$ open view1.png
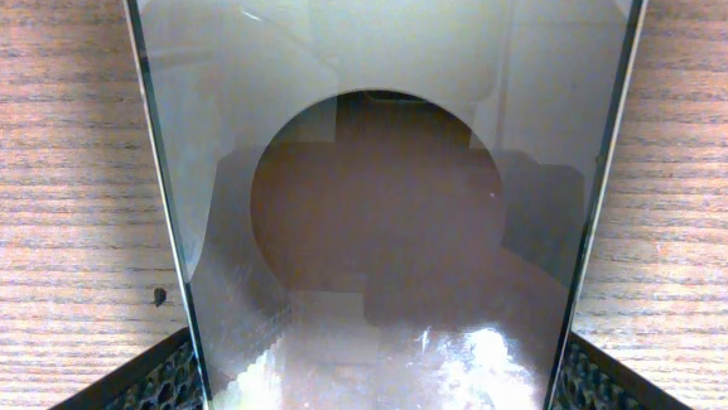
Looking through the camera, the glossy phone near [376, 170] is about 7.6cm away.
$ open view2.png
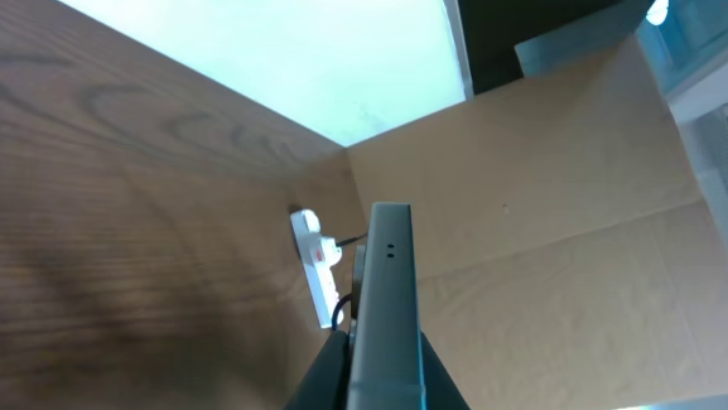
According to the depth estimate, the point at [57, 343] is 30.9cm from the camera.
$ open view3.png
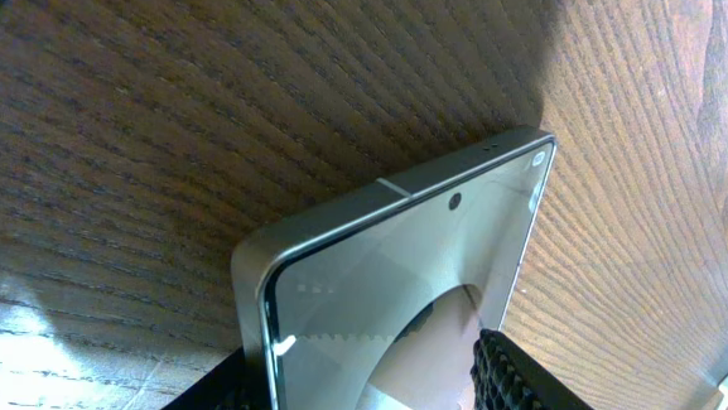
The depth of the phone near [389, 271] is 7.7cm.
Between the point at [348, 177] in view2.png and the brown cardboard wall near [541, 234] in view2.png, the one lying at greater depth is the point at [348, 177] in view2.png.
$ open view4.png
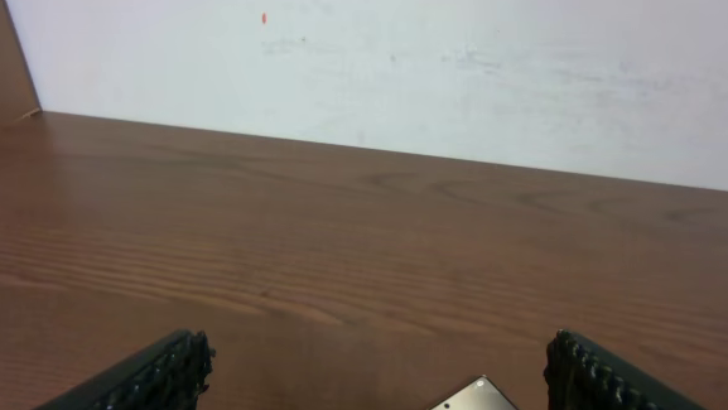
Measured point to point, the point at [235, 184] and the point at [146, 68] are 24.8cm apart.
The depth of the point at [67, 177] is 47.9cm.
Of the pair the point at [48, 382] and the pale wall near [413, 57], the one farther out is the pale wall near [413, 57].
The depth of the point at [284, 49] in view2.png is 61.1cm.
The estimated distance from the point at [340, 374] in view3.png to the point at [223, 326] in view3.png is 2.7cm.
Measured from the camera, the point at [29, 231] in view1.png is 8.8cm away.
